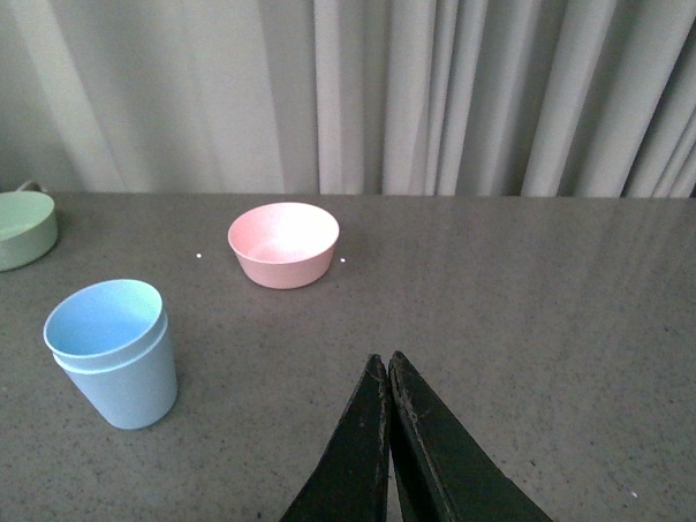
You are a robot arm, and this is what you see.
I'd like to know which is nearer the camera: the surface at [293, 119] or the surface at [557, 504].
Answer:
the surface at [557, 504]
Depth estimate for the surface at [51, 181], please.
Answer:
approx. 0.69 metres
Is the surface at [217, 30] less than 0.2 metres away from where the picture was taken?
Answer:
no
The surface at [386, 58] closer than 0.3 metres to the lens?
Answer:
no
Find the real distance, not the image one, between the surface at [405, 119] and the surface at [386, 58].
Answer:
approx. 0.08 metres
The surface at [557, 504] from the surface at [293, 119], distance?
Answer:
approx. 0.51 metres
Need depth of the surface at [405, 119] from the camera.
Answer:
approx. 0.59 metres
